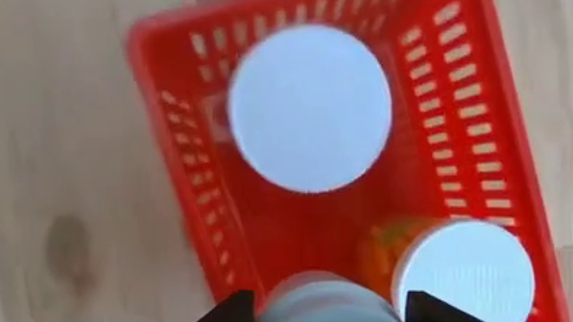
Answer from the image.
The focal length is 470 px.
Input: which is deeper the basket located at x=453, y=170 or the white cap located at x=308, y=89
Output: basket
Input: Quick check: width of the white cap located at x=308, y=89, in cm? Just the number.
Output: 4.6
